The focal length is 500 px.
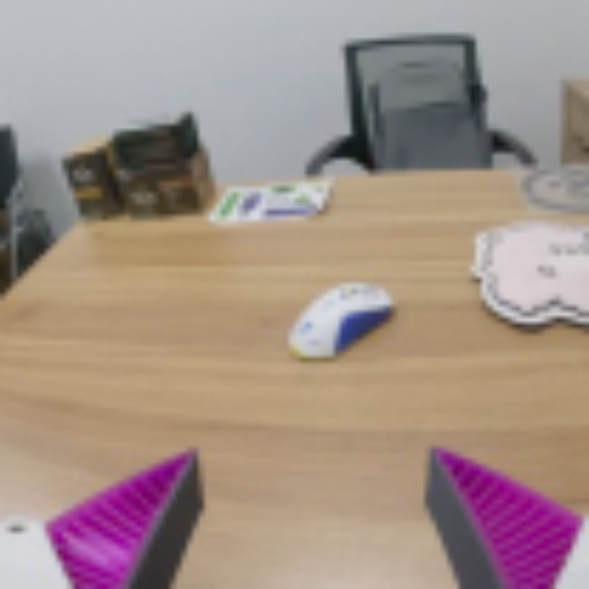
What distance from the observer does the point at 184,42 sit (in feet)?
6.46

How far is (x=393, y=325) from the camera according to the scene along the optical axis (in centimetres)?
54.7

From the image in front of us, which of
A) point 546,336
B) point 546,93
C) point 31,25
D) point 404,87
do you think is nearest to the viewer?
point 546,336

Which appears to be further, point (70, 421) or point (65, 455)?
point (70, 421)

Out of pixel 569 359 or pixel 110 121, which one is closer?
pixel 569 359

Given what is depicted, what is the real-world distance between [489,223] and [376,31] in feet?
4.70

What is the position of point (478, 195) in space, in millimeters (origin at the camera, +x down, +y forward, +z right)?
(-161, 767, 303)

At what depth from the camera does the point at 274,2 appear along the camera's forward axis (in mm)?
1781

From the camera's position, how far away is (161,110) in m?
2.20

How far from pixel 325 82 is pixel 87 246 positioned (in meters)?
1.43

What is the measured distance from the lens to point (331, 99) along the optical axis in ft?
6.51

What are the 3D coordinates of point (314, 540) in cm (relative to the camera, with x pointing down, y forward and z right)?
(19.3, 35.4, 1.5)

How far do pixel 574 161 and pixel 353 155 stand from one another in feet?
2.45

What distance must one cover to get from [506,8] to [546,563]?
79.70 inches

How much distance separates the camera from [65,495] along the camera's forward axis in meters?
0.42

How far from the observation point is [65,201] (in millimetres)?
2678

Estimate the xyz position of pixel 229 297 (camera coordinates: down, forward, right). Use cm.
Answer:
(0.4, 65.4, -8.6)

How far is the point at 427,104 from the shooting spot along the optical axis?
4.479 feet

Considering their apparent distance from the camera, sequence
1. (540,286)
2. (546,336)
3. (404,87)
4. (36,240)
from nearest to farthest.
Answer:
(546,336), (540,286), (404,87), (36,240)

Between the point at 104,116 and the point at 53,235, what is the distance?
0.96 meters

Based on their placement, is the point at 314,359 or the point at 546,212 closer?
the point at 314,359

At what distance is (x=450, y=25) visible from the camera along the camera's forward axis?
1670 millimetres

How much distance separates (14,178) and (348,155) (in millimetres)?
1884
